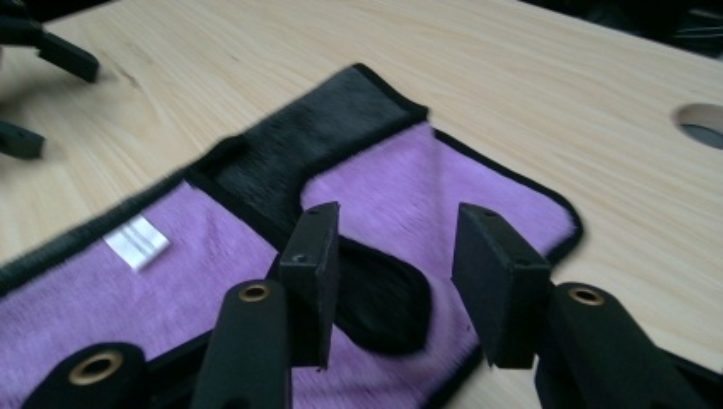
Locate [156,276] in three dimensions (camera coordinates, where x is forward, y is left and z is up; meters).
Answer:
(0.177, 0.099, -0.035)

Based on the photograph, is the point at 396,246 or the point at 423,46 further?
the point at 423,46

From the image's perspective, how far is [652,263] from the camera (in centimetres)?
18.3

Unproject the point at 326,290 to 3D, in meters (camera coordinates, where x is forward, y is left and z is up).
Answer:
(0.078, 0.007, -0.018)

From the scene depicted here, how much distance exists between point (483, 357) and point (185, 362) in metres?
0.133

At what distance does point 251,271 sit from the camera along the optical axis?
0.175 meters

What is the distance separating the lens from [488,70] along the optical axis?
0.975 feet

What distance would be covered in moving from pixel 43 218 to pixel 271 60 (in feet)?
0.674

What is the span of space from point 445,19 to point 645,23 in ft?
5.070

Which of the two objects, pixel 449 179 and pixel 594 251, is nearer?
pixel 594 251

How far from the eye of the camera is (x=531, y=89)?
27.9 cm

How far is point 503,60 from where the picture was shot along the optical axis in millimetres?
305

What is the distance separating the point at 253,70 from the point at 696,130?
0.329m

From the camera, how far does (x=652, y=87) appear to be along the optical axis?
272 mm

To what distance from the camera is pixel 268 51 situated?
0.335 meters

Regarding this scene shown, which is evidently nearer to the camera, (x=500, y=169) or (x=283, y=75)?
(x=500, y=169)

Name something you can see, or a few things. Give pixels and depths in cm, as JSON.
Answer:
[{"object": "table", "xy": [544, 77], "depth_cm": 28.7}]

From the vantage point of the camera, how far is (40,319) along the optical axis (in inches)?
6.71
